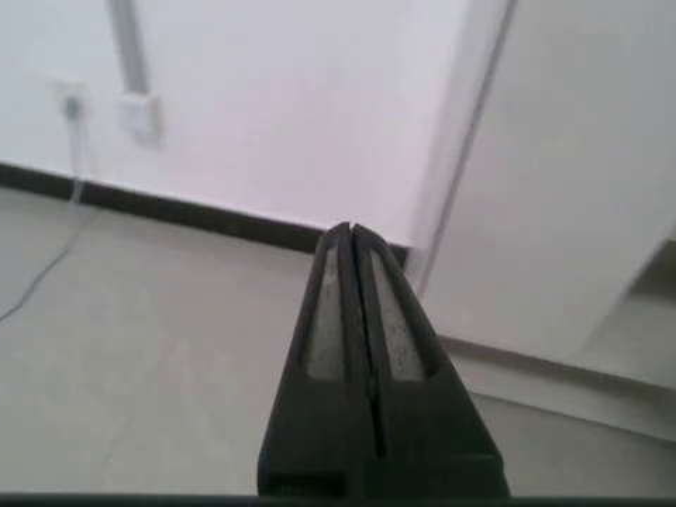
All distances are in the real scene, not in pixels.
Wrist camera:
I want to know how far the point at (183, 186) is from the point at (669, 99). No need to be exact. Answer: Close to 88 cm.
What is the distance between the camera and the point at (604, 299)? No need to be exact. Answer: Depth: 67 cm.
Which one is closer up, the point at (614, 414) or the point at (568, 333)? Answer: Looks like the point at (568, 333).
